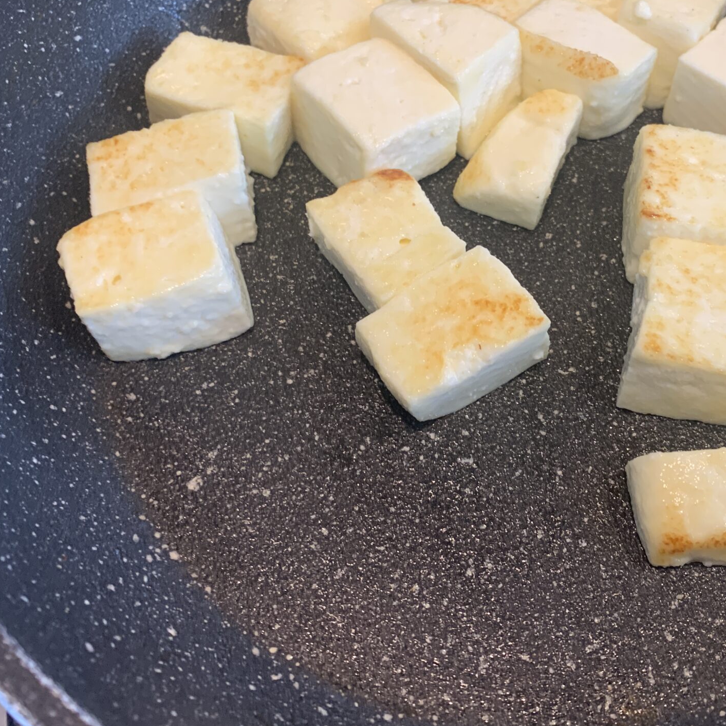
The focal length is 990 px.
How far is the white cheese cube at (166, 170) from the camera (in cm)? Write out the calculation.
Edge pixels: (89, 191), (252, 191)
Physical span ~ 3.7 cm
Span in the image = 252 - 89 = 163 px
Depth = focal length * physical span / span in the image = 990 * 3.7 / 163 = 22.5 cm
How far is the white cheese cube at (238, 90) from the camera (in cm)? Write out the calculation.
Edge pixels: (145, 84), (292, 119)
Physical span ~ 3.7 cm
Span in the image = sqrt((292 - 145)**2 + (119 - 84)**2) = 151 px
Depth = focal length * physical span / span in the image = 990 * 3.7 / 151 = 24.3 cm
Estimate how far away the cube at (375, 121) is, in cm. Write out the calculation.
Edge pixels: (292, 111), (460, 111)
Physical span ~ 4.1 cm
Span in the image = 460 - 292 = 168 px
Depth = focal length * physical span / span in the image = 990 * 4.1 / 168 = 24.2 cm
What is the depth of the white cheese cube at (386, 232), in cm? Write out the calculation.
Edge pixels: (349, 182), (412, 281)
Physical span ~ 2.8 cm
Span in the image = sqrt((412 - 349)**2 + (281 - 182)**2) = 117 px
Depth = focal length * physical span / span in the image = 990 * 2.8 / 117 = 23.7 cm
